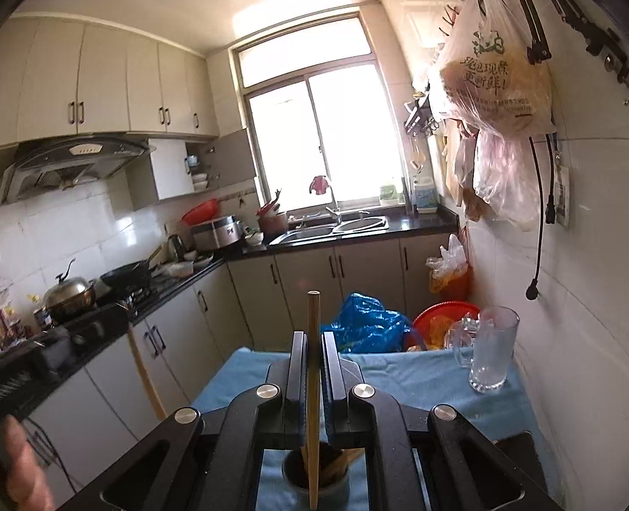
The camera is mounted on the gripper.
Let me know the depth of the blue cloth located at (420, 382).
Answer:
From the lens, the blue cloth located at (420, 382) is about 0.45 metres away.
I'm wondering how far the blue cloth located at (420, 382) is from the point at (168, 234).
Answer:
Between the point at (168, 234) and the blue cloth located at (420, 382), the distance is 1.97 metres.
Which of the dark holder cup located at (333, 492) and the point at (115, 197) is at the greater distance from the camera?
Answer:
For the dark holder cup located at (333, 492) versus the point at (115, 197), the deeper object is the point at (115, 197).
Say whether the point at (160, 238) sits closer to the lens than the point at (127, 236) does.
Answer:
no
